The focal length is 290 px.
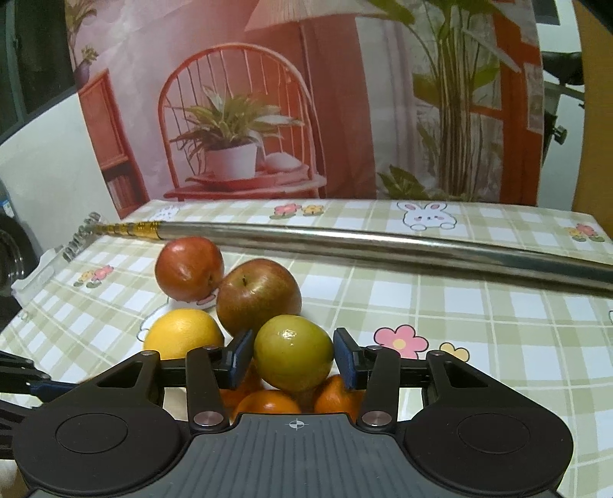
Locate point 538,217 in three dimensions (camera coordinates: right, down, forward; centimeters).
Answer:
(36.0, -7.6, 30.7)

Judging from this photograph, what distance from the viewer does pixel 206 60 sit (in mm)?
512

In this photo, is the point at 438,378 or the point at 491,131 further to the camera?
the point at 491,131

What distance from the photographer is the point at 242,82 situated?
1.753 feet

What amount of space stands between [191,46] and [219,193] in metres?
0.405

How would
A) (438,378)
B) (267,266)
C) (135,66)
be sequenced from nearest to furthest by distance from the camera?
(438,378) < (267,266) < (135,66)

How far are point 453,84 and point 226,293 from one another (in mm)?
565

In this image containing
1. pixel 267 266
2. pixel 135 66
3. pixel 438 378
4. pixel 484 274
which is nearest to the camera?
pixel 438 378

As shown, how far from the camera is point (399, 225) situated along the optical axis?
345 mm

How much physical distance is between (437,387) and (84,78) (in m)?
1.090

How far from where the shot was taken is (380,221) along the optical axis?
0.361 metres

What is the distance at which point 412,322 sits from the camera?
0.719ft

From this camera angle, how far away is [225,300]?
20.9 centimetres

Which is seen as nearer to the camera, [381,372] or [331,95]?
[381,372]

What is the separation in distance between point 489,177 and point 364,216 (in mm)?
367

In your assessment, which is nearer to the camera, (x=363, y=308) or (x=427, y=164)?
(x=363, y=308)

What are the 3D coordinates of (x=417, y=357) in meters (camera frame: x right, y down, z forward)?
(0.090, 0.065, 0.191)

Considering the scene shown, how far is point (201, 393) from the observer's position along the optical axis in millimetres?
67

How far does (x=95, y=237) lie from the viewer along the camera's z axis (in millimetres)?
532

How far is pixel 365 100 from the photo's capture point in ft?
1.635

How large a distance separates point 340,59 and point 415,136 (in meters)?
0.222

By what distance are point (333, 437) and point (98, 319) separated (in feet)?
1.151

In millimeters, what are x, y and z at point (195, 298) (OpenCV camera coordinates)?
(-100, 30, 274)
